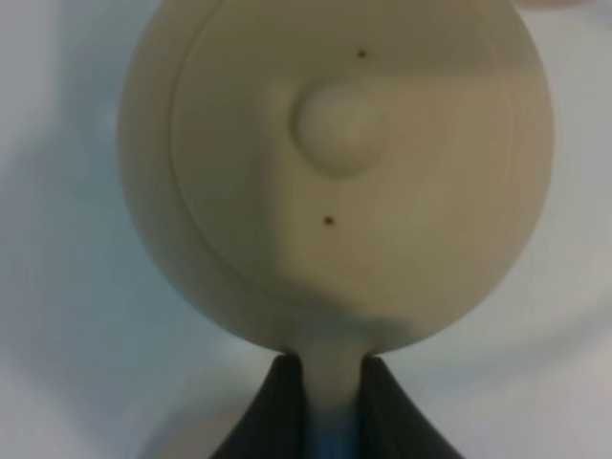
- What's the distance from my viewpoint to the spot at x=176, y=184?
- approx. 17.9 centimetres
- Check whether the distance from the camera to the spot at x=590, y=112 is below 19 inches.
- yes
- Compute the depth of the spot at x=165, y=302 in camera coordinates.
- approx. 24.2 centimetres
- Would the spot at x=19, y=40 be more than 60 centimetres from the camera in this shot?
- no
